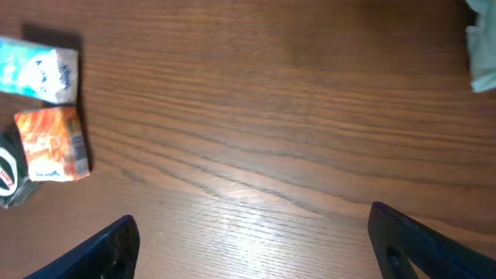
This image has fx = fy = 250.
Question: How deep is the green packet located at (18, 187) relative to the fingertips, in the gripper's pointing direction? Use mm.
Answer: 145

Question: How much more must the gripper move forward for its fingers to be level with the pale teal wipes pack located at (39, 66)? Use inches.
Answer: 6.2

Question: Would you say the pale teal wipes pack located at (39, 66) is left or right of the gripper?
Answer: left

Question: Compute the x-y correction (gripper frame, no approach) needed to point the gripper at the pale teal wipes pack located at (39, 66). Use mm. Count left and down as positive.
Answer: (188, -37)

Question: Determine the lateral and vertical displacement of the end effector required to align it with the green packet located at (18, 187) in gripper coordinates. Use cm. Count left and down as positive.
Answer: (24.2, 8.6)

